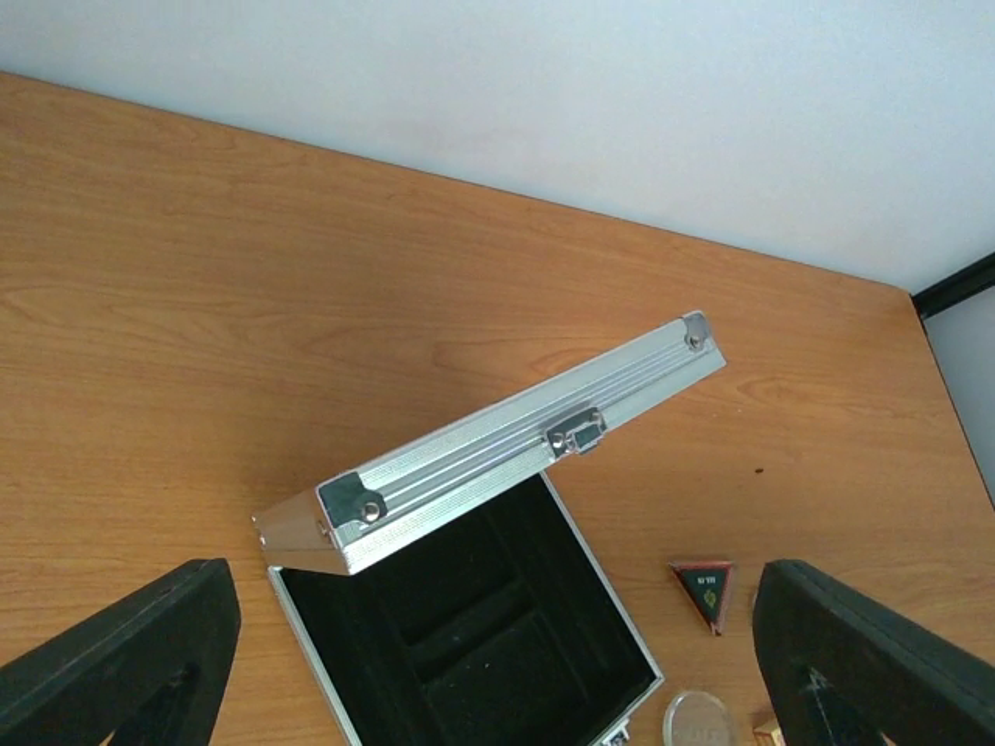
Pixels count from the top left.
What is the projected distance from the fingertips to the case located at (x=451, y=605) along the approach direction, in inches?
9.4 inches

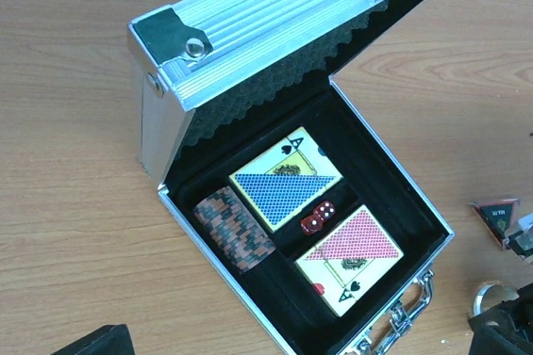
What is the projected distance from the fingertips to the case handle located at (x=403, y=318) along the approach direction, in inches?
8.2 inches

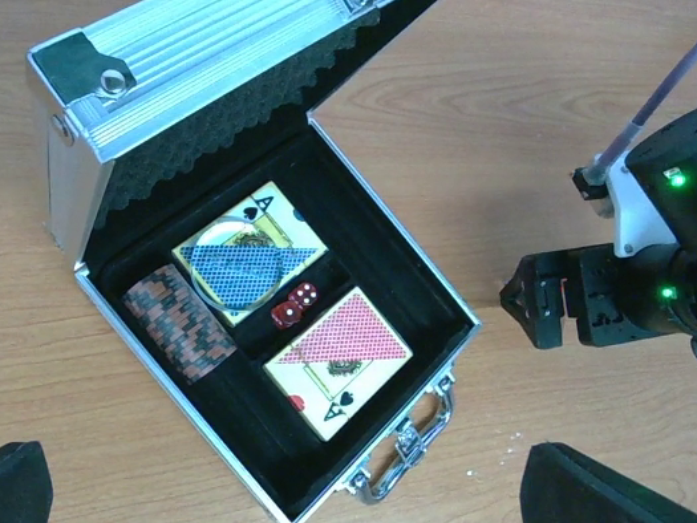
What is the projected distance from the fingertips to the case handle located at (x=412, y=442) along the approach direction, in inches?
8.3 inches

